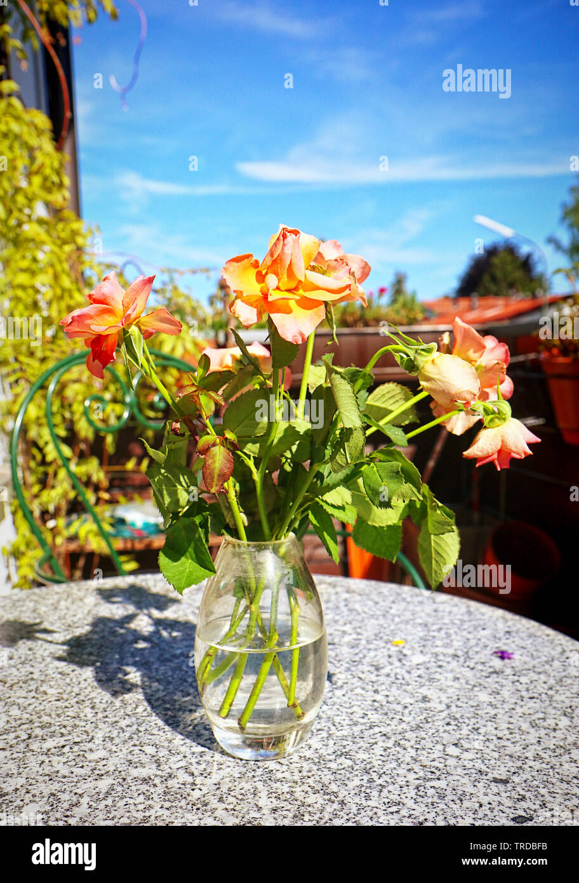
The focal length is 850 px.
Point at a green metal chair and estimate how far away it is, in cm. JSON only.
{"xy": [112, 427], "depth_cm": 126.6}
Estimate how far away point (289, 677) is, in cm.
66.1
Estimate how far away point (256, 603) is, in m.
0.657
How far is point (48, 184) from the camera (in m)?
1.814
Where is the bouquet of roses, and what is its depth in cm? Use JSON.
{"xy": [296, 451], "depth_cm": 64.9}
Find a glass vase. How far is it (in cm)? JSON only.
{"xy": [260, 649], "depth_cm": 65.4}
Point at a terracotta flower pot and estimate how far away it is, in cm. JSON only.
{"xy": [522, 557], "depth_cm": 201.0}
